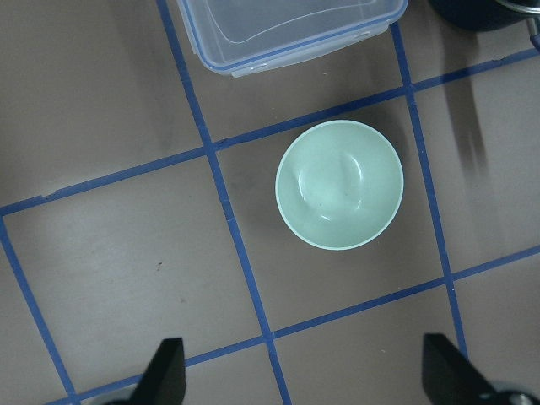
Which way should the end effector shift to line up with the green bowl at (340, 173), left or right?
right

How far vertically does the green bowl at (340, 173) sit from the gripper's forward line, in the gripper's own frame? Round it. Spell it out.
up by two inches

